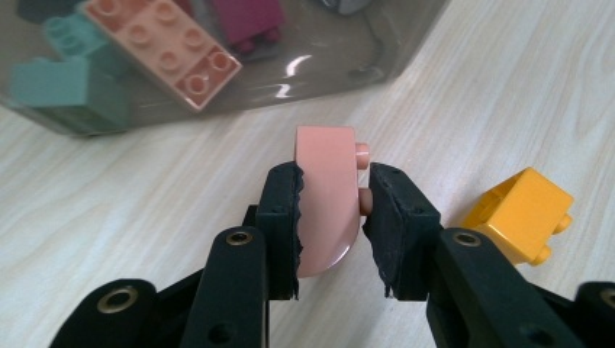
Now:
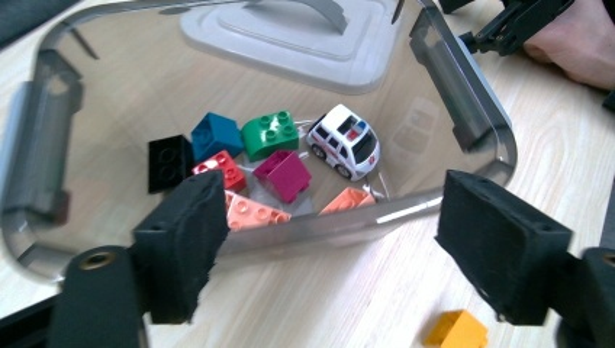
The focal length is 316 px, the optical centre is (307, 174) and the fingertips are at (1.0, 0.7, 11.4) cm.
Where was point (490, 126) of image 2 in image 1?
out of view
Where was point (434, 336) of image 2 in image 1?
[473, 218]
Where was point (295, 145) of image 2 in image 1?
out of view
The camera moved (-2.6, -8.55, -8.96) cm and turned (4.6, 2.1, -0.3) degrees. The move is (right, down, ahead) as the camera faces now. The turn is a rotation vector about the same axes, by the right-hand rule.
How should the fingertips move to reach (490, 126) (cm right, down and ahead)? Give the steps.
Same point in image 1: out of view, so can't triangulate
Depth ≈ 16.2 cm
Right of the camera = (x - centre x) · depth / focal length = (490 - 307) · 16.2 / 316 = 9.4 cm
Down from the camera = (y - centre y) · depth / focal length = (126 - 174) · 16.2 / 316 = -2.5 cm
From the fingertips = (right, down, depth) - fingertips = (9.4, -2.5, 16.2) - (1.0, 0.7, 11.4) = (8.4, -3.2, 4.8) cm
Between the fingers? no
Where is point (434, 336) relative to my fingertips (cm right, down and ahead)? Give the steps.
Same point in image 1: (473, 218)
Lens distortion: small
Without the rotation = (473, 218) rotated by (-4.6, -2.1, 0.3) degrees = (460, 244)
Parallax in y = 244 - 336 = -92 px
Pixels from centre = 244 - 174 = 70 px
Depth = (focal length · move down - pixels from centre · move ahead) / parallax = (316 · (-8.55) - 70 · (-8.96)) / (-92) = (-2701.8 - (-627.2)) / (-92) = -2074.6 / (-92) = 22.6 cm
Right of the camera ≈ 9.2 cm
Down from the camera ≈ 11.7 cm
From the fingertips = (right, down, depth) - fingertips = (9.2, 11.7, 22.6) - (1.0, 0.7, 11.4) = (8.2, 11.0, 11.2) cm
Between the fingers? no
